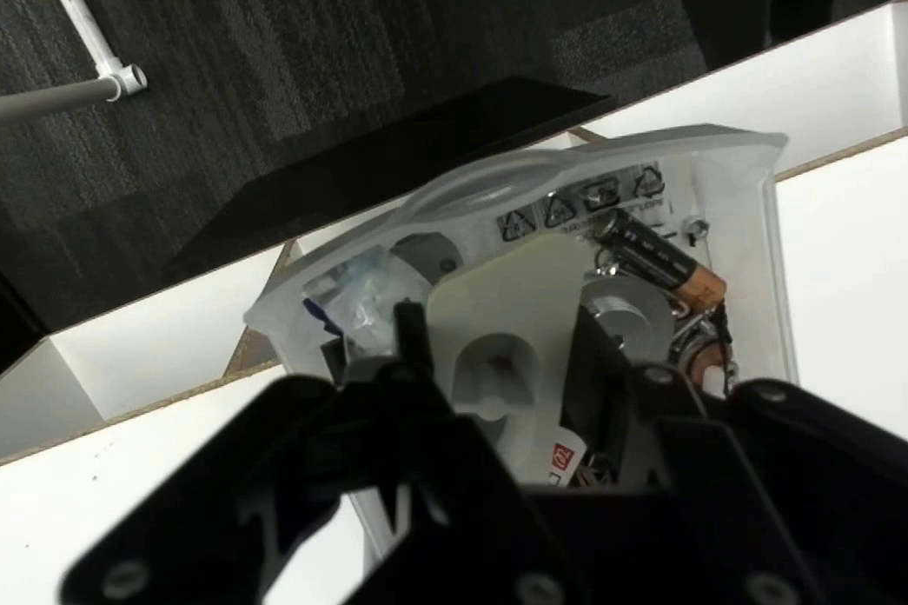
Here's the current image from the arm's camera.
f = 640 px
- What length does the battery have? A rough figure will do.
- close to 5 cm
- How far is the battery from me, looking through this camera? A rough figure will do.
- I'd say 21 cm.
